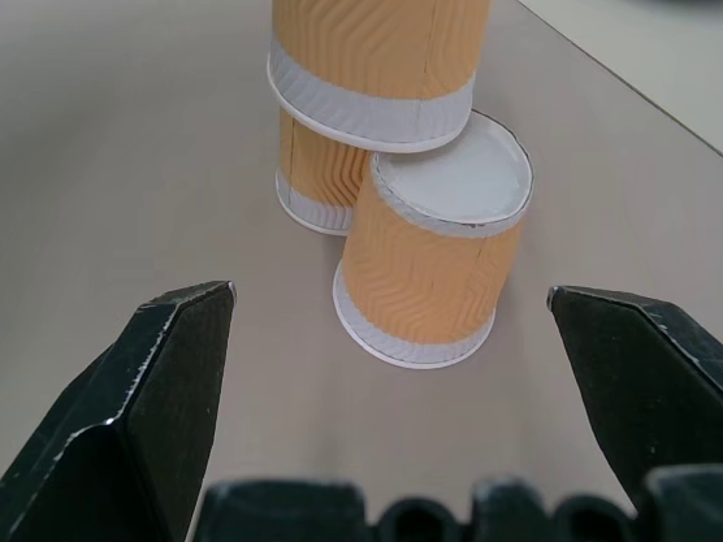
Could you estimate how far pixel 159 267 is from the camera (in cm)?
23.2

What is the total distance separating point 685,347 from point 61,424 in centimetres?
7.8

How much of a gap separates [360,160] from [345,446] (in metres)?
0.112

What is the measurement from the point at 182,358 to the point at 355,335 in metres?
0.146

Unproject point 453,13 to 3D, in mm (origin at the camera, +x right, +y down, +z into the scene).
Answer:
(25, -71, 140)

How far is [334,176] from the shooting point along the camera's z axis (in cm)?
21.3

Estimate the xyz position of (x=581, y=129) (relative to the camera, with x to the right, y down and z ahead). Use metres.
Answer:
(0.132, -0.085, 0.306)

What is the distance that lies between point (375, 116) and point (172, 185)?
14.2 cm

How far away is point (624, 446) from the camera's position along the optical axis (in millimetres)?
80

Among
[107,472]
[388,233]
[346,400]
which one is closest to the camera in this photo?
[107,472]

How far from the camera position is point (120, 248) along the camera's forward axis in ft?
0.774

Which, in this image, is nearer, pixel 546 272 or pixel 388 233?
pixel 388 233

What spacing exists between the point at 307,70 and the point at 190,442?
0.124 metres

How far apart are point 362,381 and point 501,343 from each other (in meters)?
0.063

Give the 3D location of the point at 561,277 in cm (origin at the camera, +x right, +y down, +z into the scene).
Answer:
(9.4, 0.3, 24.2)

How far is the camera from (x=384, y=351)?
209 millimetres

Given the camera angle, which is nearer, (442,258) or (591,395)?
(591,395)

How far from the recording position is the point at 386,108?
15.8 centimetres

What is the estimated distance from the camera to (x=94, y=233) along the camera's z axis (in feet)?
0.785

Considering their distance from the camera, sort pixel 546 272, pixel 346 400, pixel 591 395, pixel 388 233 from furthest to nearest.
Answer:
pixel 546 272, pixel 346 400, pixel 388 233, pixel 591 395

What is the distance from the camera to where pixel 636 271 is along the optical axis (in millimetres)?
248

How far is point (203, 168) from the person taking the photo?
0.877ft

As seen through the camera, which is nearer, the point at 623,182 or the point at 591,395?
the point at 591,395
